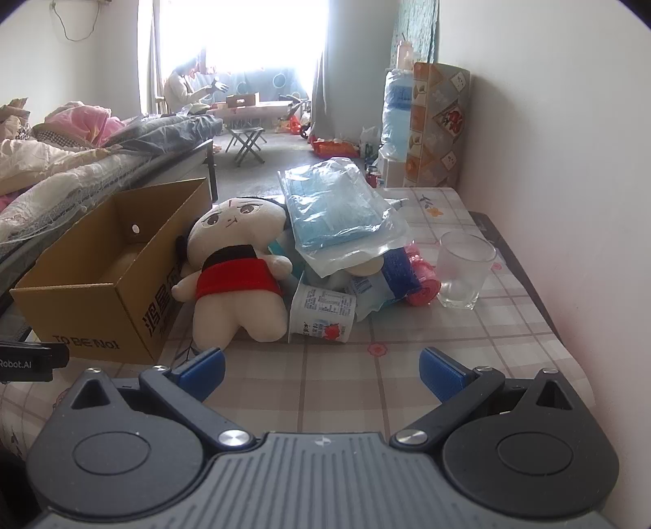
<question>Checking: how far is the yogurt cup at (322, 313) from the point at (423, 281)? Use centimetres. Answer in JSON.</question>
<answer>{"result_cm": 13}</answer>
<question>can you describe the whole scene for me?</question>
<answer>a dark gripper with blue-tipped fingers faces a table covered in a pale checked cloth, where a plush doll sits among a cardboard box, a paper-style cup, a plastic bag with light blue contents and a clear cup. behind it there's a bed with rumpled bedding on the left and a big water bottle near the right wall. at the back, a person is by a table in front of a bright window.</answer>
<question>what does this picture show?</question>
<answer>a robot gripper's view of a table with a checked cloth, holding a plush doll, a cardboard box, a clear cup and some other small items, in a bright bedroom.</answer>
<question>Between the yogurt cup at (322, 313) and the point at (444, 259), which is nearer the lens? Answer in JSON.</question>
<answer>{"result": "yogurt cup at (322, 313)"}</answer>
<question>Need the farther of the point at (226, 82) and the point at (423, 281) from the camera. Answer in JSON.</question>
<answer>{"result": "point at (226, 82)"}</answer>
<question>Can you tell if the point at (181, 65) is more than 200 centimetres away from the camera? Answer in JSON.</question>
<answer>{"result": true}</answer>
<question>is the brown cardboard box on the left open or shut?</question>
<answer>open</answer>
